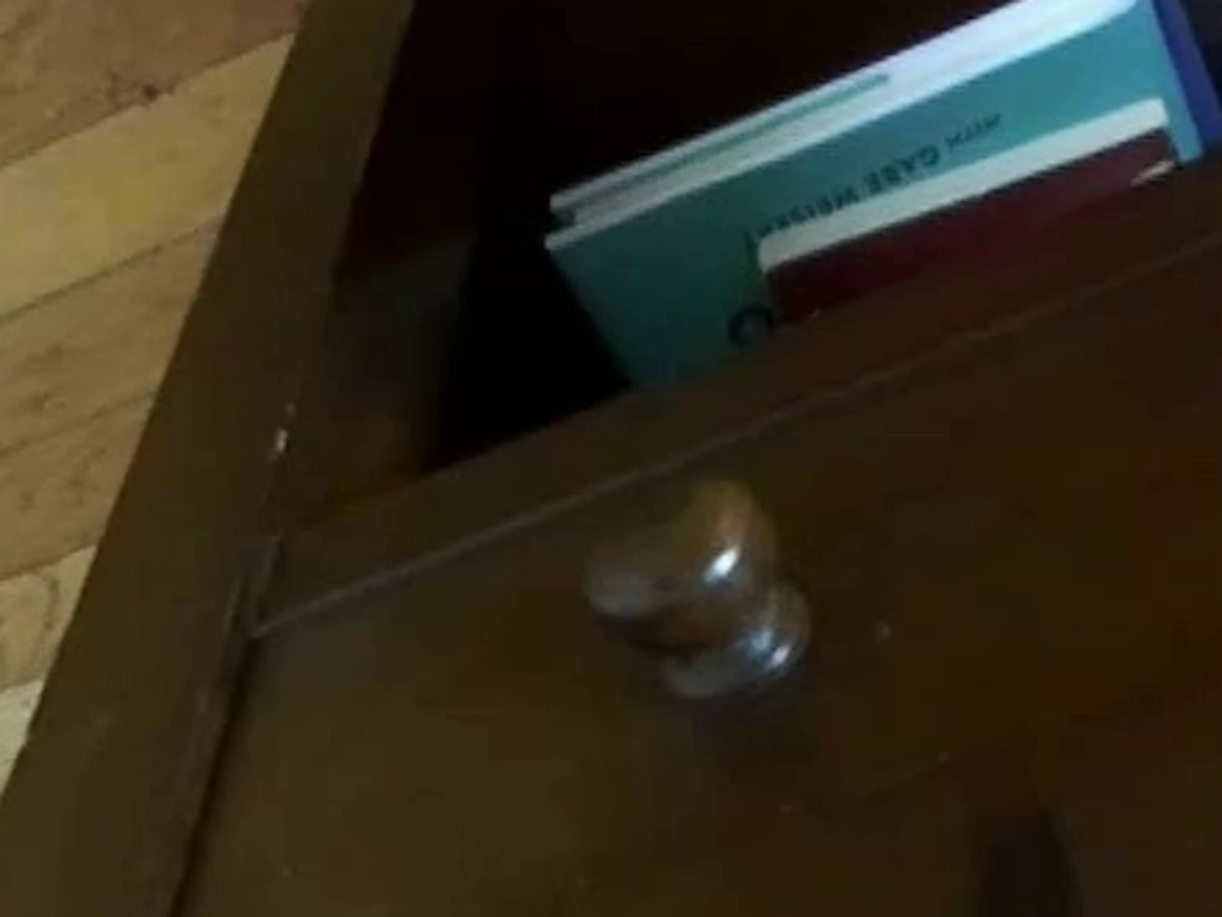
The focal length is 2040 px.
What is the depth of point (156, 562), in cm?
36.2
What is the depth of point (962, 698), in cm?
24.2
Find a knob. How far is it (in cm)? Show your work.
Position in the image: (695, 584)
Edges: (654, 523), (760, 686)
Apparent span = √((760 − 654)² + (686 − 523)²) = 194 px
Physical span ≈ 2.5 cm
Distance from the camera = focal length × physical span / apparent span = 2040 × 2.5 / 194 = 26.3 cm
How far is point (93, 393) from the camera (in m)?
0.836
